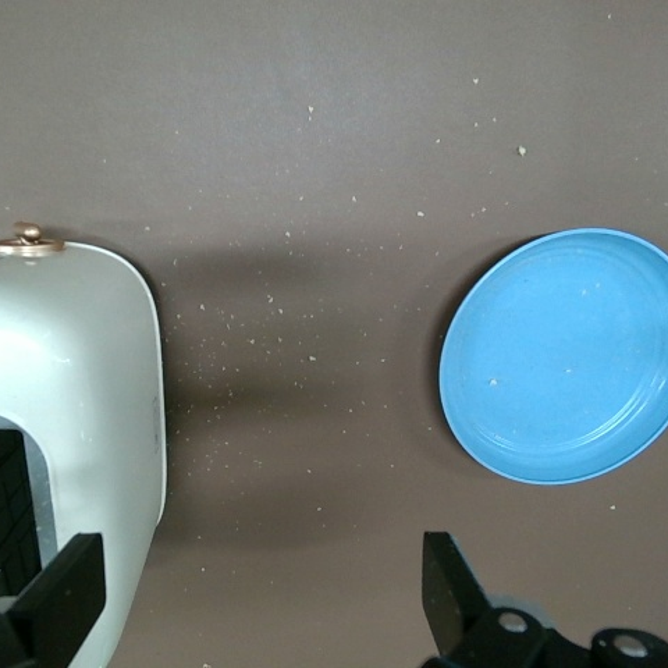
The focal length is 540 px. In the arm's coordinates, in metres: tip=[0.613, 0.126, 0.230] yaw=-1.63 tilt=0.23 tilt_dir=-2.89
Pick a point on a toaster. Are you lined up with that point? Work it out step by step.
Toaster: pixel (59, 362)
Going straight down, the gripper lands at: (261, 328)
Error right in the image ~ -0.083 m
Error up in the image ~ 0.033 m (measured in the arm's xy plane; from this camera angle, the point appears below the landing spot)
Image right, in the arm's axes = (cos(yaw), sin(yaw)) = (cos(-1.63), sin(-1.63)) = (-0.059, -0.998)
Image up, in the arm's axes = (-sin(yaw), cos(yaw)) = (0.998, -0.059)
Move = error right * image right + error up * image up = -0.083 * (-0.059, -0.998) + 0.033 * (0.998, -0.059) = (0.038, 0.081) m
Goal = tip + move = (0.613, 0.126) + (0.038, 0.081) = (0.651, 0.207) m
Distance to move = sqrt(0.038**2 + 0.081**2) = 0.089 m
Lined up (within 0.02 m)? 0.089 >= 0.02, so no
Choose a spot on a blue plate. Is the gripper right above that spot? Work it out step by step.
Blue plate: pixel (569, 355)
Going straight down, the gripper lands at: (261, 328)
Error right in the image ~ 0.233 m
Error up in the image ~ -0.029 m
Image right, in the arm's axes = (cos(yaw), sin(yaw)) = (cos(-1.63), sin(-1.63)) = (-0.059, -0.998)
Image up, in the arm's axes = (-sin(yaw), cos(yaw)) = (0.998, -0.059)
Move = error right * image right + error up * image up = 0.233 * (-0.059, -0.998) + (-0.029) * (0.998, -0.059) = (-0.043, -0.231) m
Goal = tip + move = (0.613, 0.126) + (-0.043, -0.231) = (0.570, -0.105) m
Distance to move = sqrt((-0.043)**2 + (-0.231)**2) = 0.235 m
Lined up (within 0.02 m)? 0.235 >= 0.02, so no
